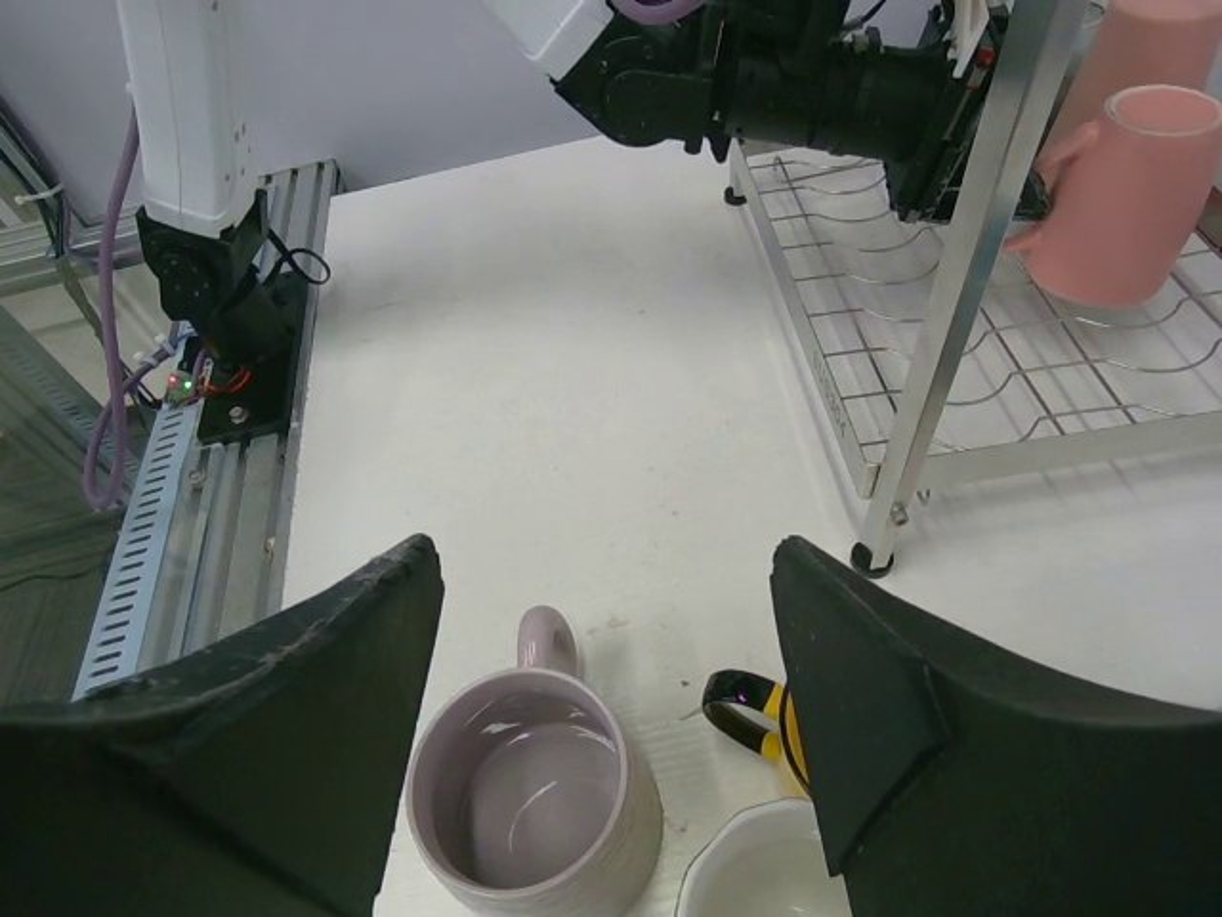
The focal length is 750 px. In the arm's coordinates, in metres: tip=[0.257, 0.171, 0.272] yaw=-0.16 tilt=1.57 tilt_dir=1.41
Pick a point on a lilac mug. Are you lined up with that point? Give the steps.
Lilac mug: at (533, 793)
Where the gripper would land if lowered vertically: (684, 847)
Gap right in the image ≈ -0.073 m
Gap up in the image ≈ 0.025 m
Image right, in the arm's axes = (cos(yaw), sin(yaw)) = (cos(-0.16), sin(-0.16)) = (0.987, -0.159)
Image up, in the arm's axes = (-sin(yaw), cos(yaw)) = (0.159, 0.987)
Move = gap right * image right + gap up * image up = -0.073 * (0.987, -0.159) + 0.025 * (0.159, 0.987) = (-0.068, 0.036) m
New position = tip + move = (0.257, 0.171) + (-0.068, 0.036) = (0.189, 0.207) m
Distance to move = sqrt((-0.068)^2 + 0.036^2) = 0.077 m
Lined up (within 0.02 m)? 0.077 >= 0.02, so no
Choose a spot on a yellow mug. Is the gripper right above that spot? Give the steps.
Yellow mug: at (739, 703)
Where the gripper would land if lowered vertically: (684, 847)
Gap right in the image ≈ 0.029 m
Gap up in the image ≈ 0.038 m
Image right, in the arm's axes = (cos(yaw), sin(yaw)) = (cos(-0.16), sin(-0.16)) = (0.987, -0.159)
Image up, in the arm's axes = (-sin(yaw), cos(yaw)) = (0.159, 0.987)
Move = gap right * image right + gap up * image up = 0.029 * (0.987, -0.159) + 0.038 * (0.159, 0.987) = (0.035, 0.033) m
New position = tip + move = (0.257, 0.171) + (0.035, 0.033) = (0.292, 0.204) m
Distance to move = sqrt(0.035^2 + 0.033^2) = 0.048 m
Lined up (within 0.02 m)? 0.048 >= 0.02, so no
